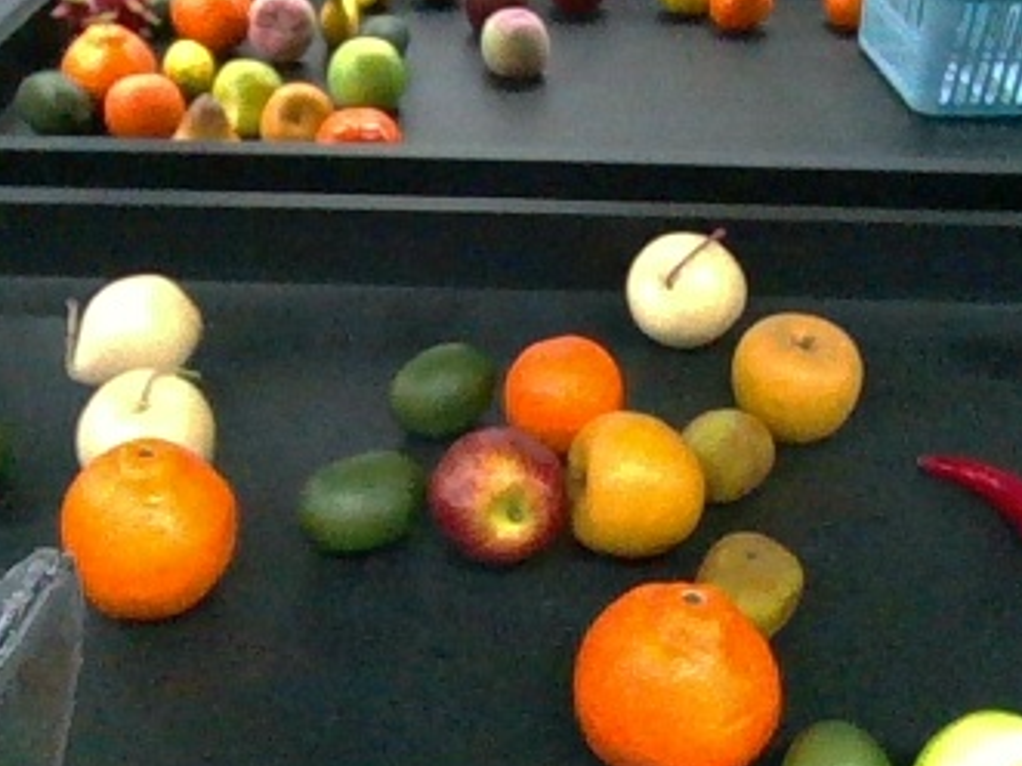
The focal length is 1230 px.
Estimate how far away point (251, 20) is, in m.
1.486
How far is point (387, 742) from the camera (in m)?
0.611
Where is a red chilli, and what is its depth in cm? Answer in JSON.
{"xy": [1014, 517], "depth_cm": 74.6}
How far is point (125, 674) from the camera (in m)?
0.650
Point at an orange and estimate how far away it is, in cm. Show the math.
Location: (674, 687)
Edge pixels: (602, 763), (746, 619)
Size in pixels = √((746 - 602)² + (763 - 619)²) = 204 px
Actual size ≈ 9.6 cm
Distance = focal length × actual size / size in pixels = 1230 × 9.6 / 204 = 57.9 cm
